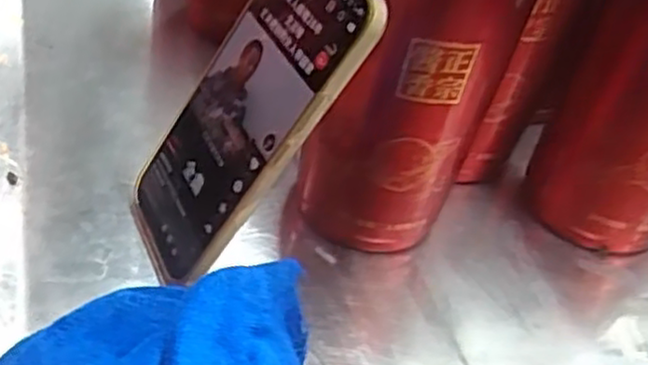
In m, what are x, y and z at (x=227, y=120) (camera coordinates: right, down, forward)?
(-0.045, -0.028, 0.337)

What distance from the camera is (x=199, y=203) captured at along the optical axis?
1.128 feet

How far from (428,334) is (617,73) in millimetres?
165

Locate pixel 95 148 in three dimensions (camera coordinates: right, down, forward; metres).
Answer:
(-0.132, -0.020, 0.416)

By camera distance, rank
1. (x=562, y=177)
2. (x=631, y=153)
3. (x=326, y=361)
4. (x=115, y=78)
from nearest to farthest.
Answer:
(x=326, y=361), (x=631, y=153), (x=562, y=177), (x=115, y=78)

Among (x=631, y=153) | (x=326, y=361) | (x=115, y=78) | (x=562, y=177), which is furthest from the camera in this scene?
(x=115, y=78)

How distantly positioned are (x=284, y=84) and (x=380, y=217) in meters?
0.09

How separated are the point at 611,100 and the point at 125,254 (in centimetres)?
25.6

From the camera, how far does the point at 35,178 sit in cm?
38.7

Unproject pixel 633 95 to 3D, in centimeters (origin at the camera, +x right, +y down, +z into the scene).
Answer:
(14.8, -4.2, 38.8)

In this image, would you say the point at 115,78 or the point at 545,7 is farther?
the point at 115,78

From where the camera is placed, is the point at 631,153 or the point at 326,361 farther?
the point at 631,153

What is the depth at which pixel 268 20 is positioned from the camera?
327mm

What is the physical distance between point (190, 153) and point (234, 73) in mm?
45

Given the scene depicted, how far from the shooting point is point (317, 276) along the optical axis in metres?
0.37

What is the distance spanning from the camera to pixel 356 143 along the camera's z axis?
34.9 cm

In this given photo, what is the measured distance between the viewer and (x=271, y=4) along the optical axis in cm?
32.9

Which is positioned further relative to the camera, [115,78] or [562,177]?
[115,78]

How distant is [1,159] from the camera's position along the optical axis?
38.9 cm

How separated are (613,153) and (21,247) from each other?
0.29 metres

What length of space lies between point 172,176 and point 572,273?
8.33 inches

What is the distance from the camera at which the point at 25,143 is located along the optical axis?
406 millimetres

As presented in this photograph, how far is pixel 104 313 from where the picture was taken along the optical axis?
0.939 ft
